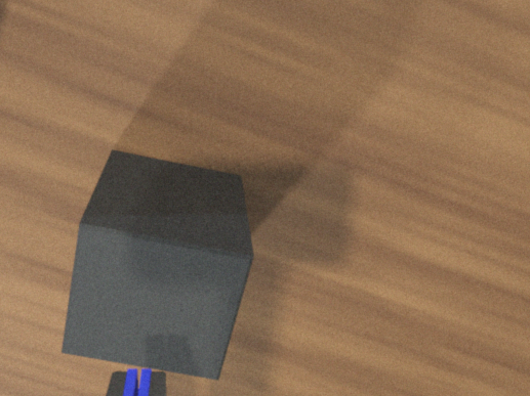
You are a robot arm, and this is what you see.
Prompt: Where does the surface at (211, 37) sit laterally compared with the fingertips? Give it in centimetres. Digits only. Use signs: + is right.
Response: +1.3

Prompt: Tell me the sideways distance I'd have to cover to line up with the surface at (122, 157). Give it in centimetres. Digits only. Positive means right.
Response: -1.1

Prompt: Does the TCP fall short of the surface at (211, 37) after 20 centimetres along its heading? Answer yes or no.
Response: no

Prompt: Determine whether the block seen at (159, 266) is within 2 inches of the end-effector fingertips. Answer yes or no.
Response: yes

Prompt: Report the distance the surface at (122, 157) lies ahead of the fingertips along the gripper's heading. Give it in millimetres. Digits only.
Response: 73

